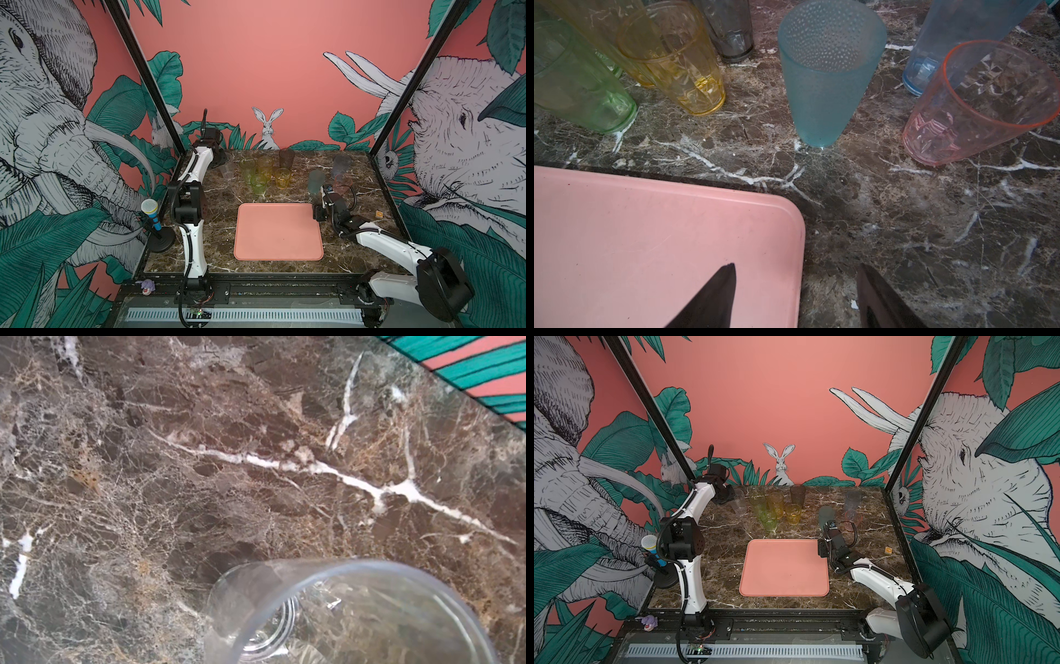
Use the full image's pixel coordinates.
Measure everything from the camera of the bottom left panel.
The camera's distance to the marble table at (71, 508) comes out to 8 in.
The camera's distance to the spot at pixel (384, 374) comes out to 10 in.
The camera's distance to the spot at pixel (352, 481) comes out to 10 in.
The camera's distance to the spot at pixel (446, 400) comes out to 11 in.
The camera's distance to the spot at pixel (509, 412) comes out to 12 in.
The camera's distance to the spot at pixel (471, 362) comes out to 11 in.
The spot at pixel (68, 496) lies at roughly 8 in from the camera.
